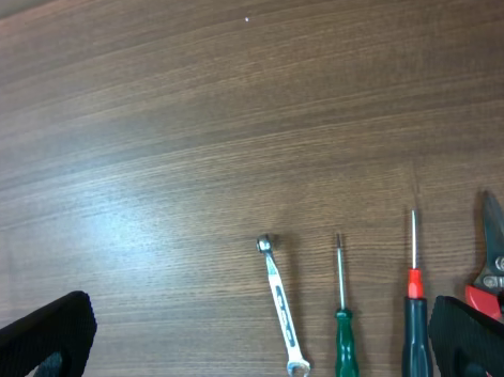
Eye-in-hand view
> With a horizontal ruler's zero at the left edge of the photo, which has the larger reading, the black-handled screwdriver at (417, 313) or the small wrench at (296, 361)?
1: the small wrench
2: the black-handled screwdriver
2
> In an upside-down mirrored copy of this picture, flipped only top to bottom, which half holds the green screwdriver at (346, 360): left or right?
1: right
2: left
1
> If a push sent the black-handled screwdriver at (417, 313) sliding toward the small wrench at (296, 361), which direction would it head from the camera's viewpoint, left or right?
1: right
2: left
2
